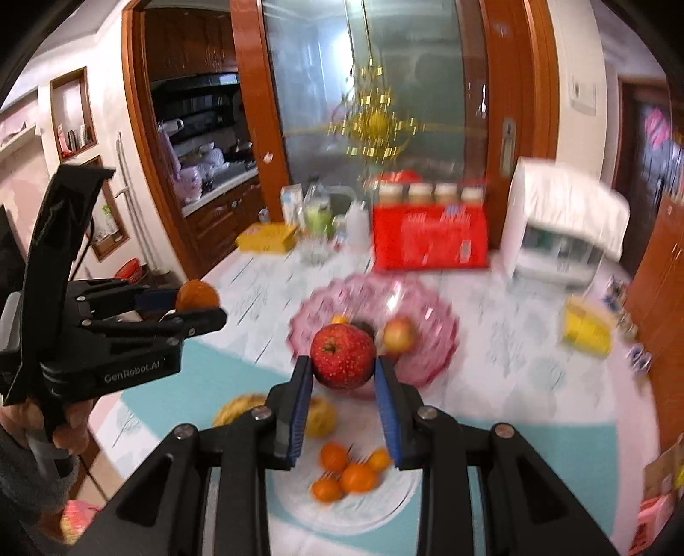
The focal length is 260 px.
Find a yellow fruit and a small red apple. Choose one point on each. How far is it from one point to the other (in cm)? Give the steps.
Yellow fruit: at (378, 462), depth ≈ 28.0 cm
Small red apple: at (343, 352), depth ≈ 11.5 cm
Gap across the image ≈ 19.3 cm
Depth gap = 28.0 − 11.5 = 16.5 cm
Distance = √(gap across the image² + depth gap²) = √(19.3² + 16.5²) = 25.4 cm
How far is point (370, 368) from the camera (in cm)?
11.9
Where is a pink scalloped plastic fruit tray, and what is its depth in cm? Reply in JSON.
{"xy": [371, 298], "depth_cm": 51.4}
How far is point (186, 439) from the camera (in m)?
0.06
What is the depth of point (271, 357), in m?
0.47
